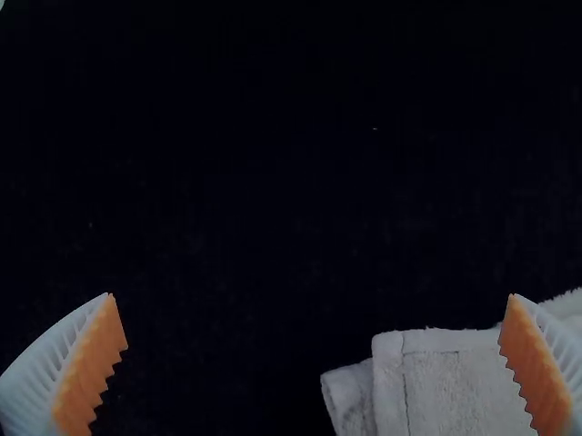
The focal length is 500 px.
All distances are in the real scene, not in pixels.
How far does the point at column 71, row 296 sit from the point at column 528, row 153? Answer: 28.7 cm
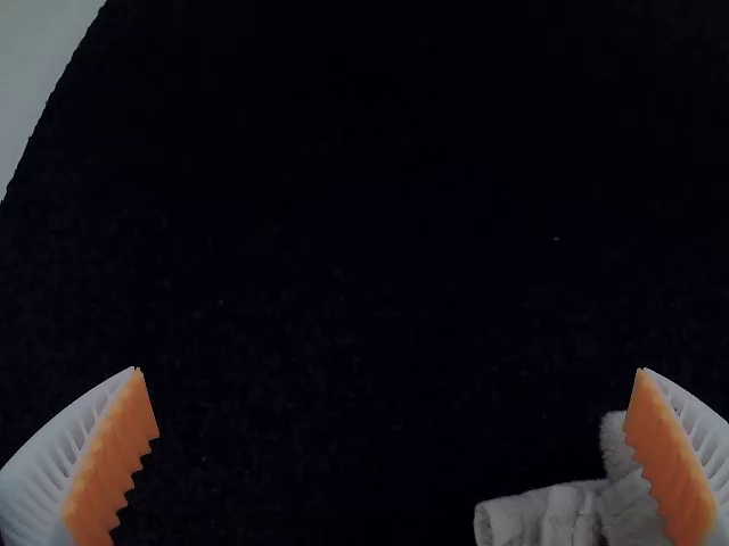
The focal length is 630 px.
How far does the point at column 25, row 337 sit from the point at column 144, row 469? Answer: 9.7 cm
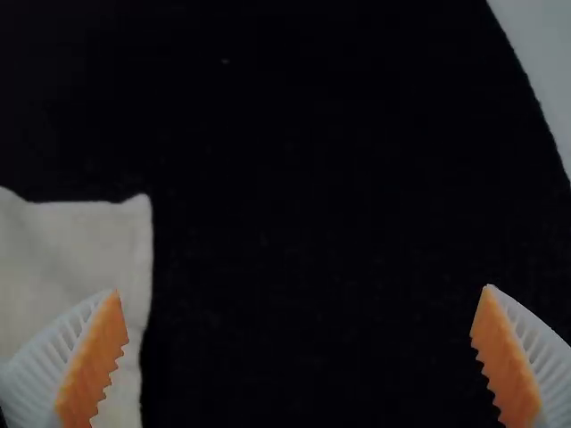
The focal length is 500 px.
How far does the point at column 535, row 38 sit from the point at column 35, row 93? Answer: 47.5 cm
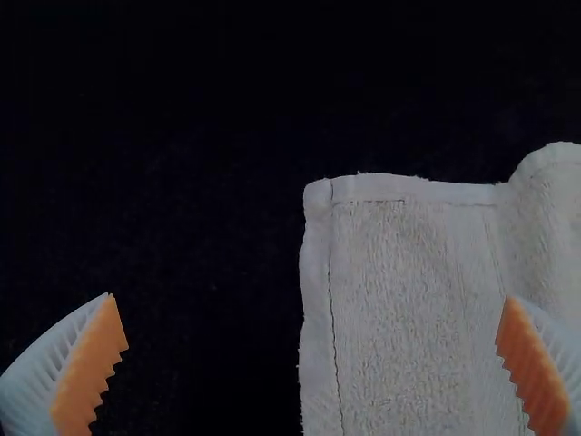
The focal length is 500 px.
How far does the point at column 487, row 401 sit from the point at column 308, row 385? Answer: 6.7 cm
